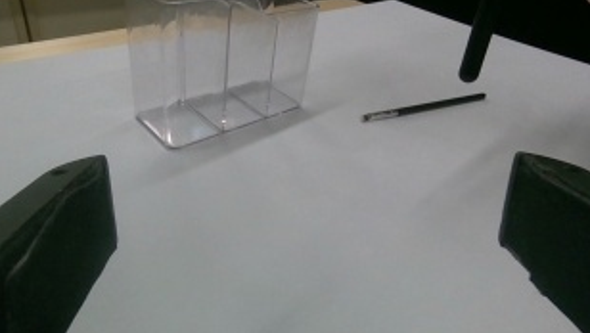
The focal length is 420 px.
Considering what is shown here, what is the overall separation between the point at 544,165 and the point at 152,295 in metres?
0.166

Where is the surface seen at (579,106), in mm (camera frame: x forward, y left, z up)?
(427, -281, 61)

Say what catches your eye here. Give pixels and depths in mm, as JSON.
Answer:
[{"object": "thin pencil", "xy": [424, 106], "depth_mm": 373}]

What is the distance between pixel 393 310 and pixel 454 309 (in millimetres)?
32

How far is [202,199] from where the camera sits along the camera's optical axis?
0.243m

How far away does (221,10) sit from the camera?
24.2 cm

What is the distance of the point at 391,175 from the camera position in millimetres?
290

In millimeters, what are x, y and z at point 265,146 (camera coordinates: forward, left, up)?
(297, 22, 15)

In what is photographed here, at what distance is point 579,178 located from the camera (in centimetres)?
7.7

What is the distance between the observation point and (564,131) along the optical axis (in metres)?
0.381

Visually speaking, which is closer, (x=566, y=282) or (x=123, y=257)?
(x=566, y=282)

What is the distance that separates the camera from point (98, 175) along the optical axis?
0.079m

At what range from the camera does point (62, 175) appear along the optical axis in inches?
2.91

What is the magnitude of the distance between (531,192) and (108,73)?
350mm

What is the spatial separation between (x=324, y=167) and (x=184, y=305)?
5.36 inches

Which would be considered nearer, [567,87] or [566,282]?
[566,282]

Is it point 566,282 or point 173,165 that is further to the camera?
point 173,165

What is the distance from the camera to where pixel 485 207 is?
27.8cm
